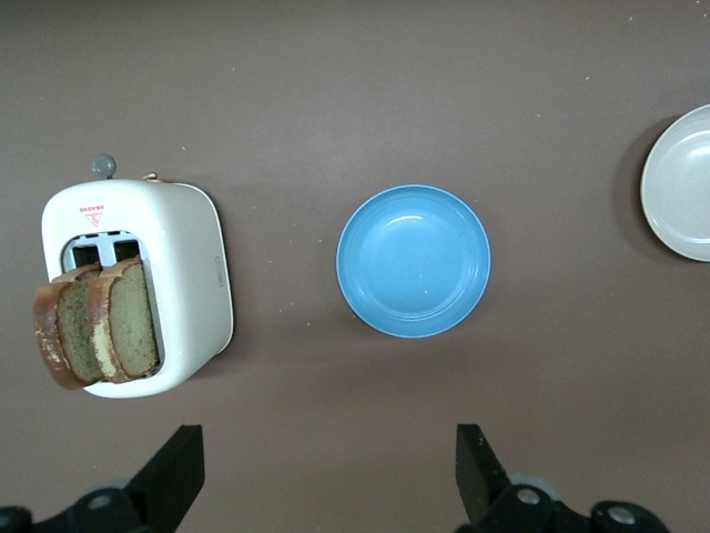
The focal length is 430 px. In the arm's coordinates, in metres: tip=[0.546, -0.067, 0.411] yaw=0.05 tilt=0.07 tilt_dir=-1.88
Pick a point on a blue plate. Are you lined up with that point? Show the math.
Blue plate: at (413, 261)
Spot straight below the gripper: (359, 269)
Error right in the image ≈ 0.071 m
Error up in the image ≈ 0.008 m
Image right, in the arm's axes = (cos(yaw), sin(yaw)) = (cos(0.05), sin(0.05)) = (0.999, 0.050)
Image up, in the arm's axes = (-sin(yaw), cos(yaw)) = (-0.050, 0.999)
Move = error right · image right + error up · image up = 0.071 · (0.999, 0.050) + 0.008 · (-0.050, 0.999) = (0.071, 0.012) m
Goal = tip + move = (0.546, -0.067) + (0.071, 0.012) = (0.617, -0.055) m
Distance to move = √(0.071² + 0.012²) = 0.072 m
Lined up (within 0.02 m)? 0.072 ≥ 0.02, so no
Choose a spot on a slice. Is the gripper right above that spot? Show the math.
Slice: at (60, 317)
Spot straight below the gripper: (359, 269)
Error right in the image ≈ -0.251 m
Error up in the image ≈ -0.005 m
Image right, in the arm's axes = (cos(yaw), sin(yaw)) = (cos(0.05), sin(0.05)) = (0.999, 0.050)
Image up, in the arm's axes = (-sin(yaw), cos(yaw)) = (-0.050, 0.999)
Move = error right · image right + error up · image up = -0.251 · (0.999, 0.050) + (-0.005) · (-0.050, 0.999) = (-0.250, -0.018) m
Goal = tip + move = (0.546, -0.067) + (-0.250, -0.018) = (0.296, -0.085) m
Distance to move = √((-0.250)² + (-0.018)²) = 0.251 m
Lined up (within 0.02 m)? 0.251 ≥ 0.02, so no
